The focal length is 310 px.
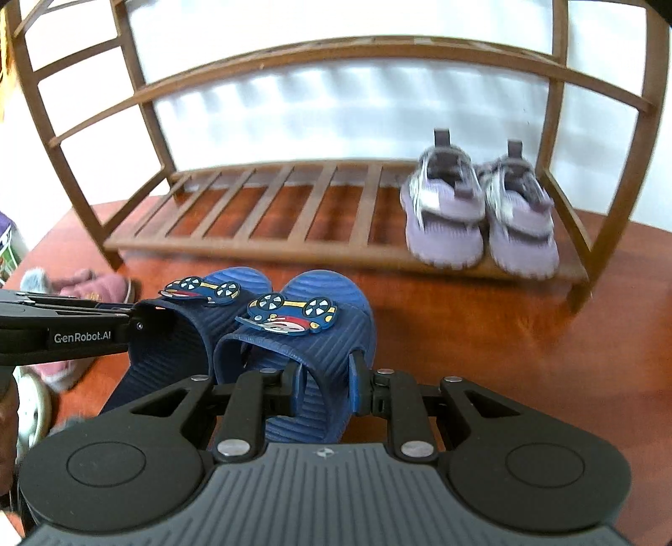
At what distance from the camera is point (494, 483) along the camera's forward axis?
0.042m

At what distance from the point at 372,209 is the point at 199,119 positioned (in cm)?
35.9

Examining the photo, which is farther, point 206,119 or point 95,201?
point 95,201

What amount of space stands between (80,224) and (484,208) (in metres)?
0.867

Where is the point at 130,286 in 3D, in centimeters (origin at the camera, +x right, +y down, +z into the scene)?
(-27.7, 0.7, 38.3)

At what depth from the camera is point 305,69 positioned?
37.9cm

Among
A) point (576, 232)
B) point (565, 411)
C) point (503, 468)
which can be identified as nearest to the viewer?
point (503, 468)

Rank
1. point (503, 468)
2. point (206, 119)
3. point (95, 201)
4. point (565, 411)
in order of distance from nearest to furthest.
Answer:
point (503, 468) → point (565, 411) → point (206, 119) → point (95, 201)

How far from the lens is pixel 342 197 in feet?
1.602

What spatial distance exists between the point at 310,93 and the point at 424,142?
0.609ft

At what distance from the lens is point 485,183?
0.294 m

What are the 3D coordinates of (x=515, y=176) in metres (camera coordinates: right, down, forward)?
(0.196, -0.109, 0.269)

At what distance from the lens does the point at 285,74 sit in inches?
15.34

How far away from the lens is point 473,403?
0.077 m

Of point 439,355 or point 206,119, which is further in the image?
point 206,119

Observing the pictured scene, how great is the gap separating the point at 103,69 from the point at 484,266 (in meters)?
0.743

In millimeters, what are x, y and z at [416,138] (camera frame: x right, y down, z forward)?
(136, -215, 423)

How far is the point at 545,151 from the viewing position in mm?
354

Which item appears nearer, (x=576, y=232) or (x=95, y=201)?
(x=576, y=232)

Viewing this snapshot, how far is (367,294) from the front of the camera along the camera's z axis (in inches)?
13.62

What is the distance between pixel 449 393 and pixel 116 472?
0.272ft

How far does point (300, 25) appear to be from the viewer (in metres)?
0.326

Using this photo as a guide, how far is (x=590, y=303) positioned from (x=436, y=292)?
0.693ft
